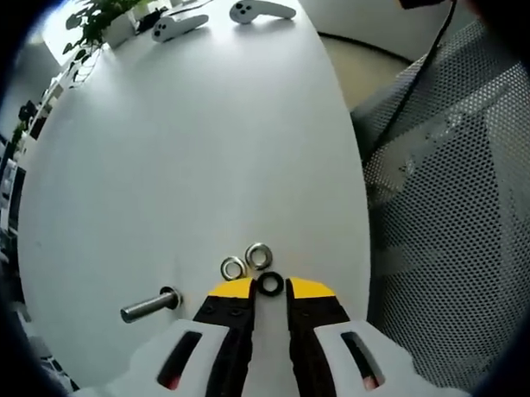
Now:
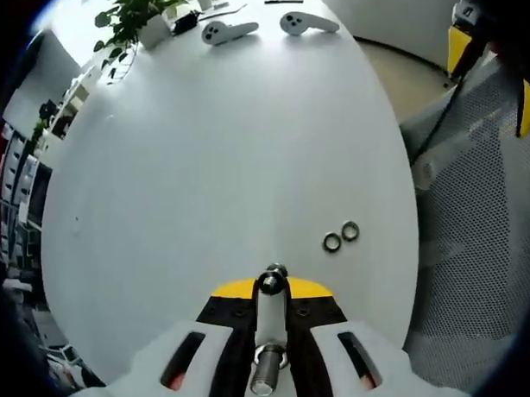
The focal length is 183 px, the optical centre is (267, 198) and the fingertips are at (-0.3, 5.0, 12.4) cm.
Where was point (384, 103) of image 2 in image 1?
[335, 90]
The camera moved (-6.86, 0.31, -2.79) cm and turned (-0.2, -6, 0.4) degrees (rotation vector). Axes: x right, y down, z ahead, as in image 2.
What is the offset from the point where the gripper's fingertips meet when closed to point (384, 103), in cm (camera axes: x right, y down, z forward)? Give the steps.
Same point in image 1: (335, 90)
Lens distortion: too large to triangulate
Estimated depth ≈ 19.3 cm
Right of the camera ≈ 16.4 cm
Down from the camera ≈ -13.3 cm
From the fingertips = (right, down, depth) - fingertips = (16.4, -13.3, 19.3) - (-0.3, 5.0, 12.4) = (16.7, -18.3, 6.9) cm
Between the fingers? no
